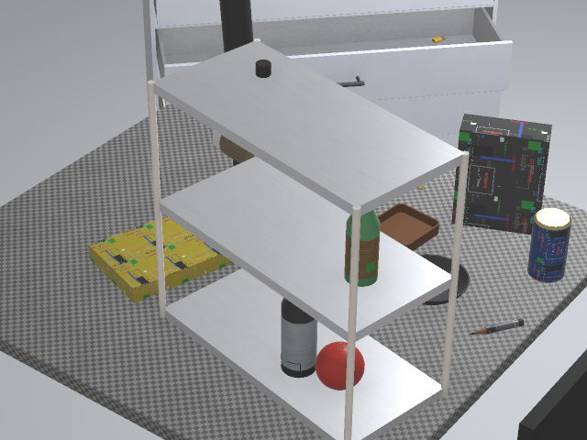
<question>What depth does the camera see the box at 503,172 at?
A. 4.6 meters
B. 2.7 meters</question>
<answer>B</answer>
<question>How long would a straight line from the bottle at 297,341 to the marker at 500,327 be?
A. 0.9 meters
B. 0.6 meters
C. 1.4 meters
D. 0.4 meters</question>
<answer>D</answer>
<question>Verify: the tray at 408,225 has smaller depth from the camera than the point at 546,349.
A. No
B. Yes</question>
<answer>B</answer>
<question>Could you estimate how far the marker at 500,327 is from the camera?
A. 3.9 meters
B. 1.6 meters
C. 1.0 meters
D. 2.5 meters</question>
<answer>D</answer>
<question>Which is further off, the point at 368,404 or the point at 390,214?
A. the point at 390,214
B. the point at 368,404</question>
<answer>A</answer>
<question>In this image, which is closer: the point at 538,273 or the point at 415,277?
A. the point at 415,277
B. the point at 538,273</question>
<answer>A</answer>
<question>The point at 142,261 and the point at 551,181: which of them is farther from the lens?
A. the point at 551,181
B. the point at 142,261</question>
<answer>A</answer>
